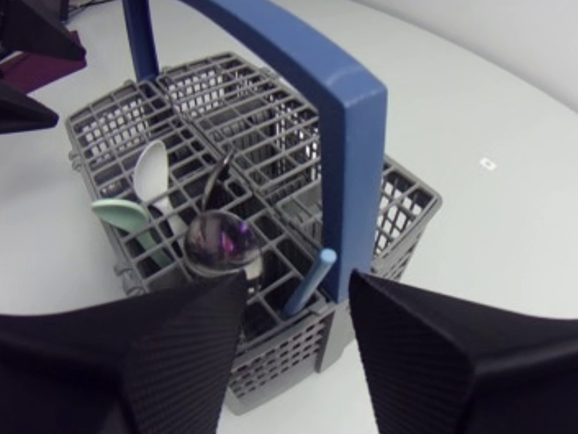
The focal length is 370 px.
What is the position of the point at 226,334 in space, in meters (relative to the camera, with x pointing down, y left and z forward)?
(0.038, 0.020, 0.115)

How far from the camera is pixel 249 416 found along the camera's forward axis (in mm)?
223

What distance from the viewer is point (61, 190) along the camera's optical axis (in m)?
0.353

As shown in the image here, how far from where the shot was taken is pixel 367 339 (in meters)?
0.113

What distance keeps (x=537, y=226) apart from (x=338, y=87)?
330 mm

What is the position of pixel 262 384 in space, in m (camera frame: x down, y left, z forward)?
(0.089, 0.014, 0.183)

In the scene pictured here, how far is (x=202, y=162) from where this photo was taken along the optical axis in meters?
0.202

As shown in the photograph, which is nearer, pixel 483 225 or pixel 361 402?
pixel 361 402

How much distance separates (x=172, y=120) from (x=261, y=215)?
0.100 m

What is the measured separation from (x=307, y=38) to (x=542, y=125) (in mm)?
480

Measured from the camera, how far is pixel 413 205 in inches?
7.28

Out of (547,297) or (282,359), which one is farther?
(547,297)

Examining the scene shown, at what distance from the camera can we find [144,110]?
23.7 centimetres

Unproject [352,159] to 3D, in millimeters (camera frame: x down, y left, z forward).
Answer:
(-15, -17, 97)

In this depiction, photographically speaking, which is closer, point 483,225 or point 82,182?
point 483,225

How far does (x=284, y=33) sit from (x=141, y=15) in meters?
0.171

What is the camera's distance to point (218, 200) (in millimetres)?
183

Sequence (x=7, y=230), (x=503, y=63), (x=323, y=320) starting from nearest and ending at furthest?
1. (x=323, y=320)
2. (x=7, y=230)
3. (x=503, y=63)

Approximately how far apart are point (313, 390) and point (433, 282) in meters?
0.129

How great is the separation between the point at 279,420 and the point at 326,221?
17.0 cm

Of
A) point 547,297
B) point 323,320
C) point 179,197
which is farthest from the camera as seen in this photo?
point 547,297

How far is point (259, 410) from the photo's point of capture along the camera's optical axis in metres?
0.225

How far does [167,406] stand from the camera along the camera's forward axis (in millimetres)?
70
